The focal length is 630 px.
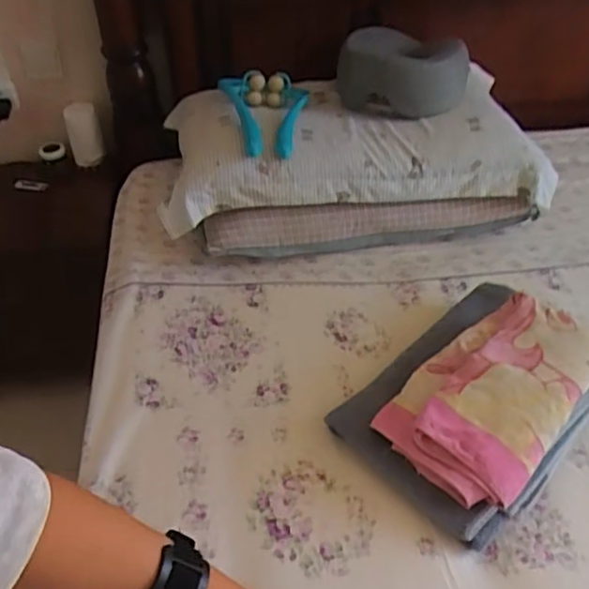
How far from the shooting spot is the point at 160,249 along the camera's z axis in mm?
1266

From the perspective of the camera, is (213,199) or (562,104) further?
(562,104)

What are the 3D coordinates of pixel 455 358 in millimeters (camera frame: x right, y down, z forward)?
(233, 93, 912)

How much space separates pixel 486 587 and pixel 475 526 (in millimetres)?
71

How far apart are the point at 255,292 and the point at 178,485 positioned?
0.409m

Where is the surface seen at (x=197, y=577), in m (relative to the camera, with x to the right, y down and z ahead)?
(-0.062, 0.181, 0.402)

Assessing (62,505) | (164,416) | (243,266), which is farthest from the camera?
(243,266)

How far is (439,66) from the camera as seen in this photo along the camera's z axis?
1158 millimetres

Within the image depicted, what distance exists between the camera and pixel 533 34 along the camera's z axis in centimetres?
134.6

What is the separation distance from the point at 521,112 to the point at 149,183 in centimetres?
89.2

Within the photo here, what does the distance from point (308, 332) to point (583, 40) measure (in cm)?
92.7

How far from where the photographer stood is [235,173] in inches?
43.75

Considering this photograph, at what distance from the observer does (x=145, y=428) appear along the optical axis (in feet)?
3.201

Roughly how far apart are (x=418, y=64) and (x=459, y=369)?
58.9 centimetres

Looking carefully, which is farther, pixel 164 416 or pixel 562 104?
pixel 562 104

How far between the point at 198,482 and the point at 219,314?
33.4 centimetres

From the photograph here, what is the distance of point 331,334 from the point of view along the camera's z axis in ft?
3.626

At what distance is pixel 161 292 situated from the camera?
1.185m

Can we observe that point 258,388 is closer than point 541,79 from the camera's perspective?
Yes

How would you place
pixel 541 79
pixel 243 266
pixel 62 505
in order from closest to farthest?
pixel 62 505 → pixel 243 266 → pixel 541 79

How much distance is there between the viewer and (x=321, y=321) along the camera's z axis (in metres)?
1.126

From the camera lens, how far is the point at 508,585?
783 mm

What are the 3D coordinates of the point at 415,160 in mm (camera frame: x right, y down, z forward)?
(219, -241, 1133)
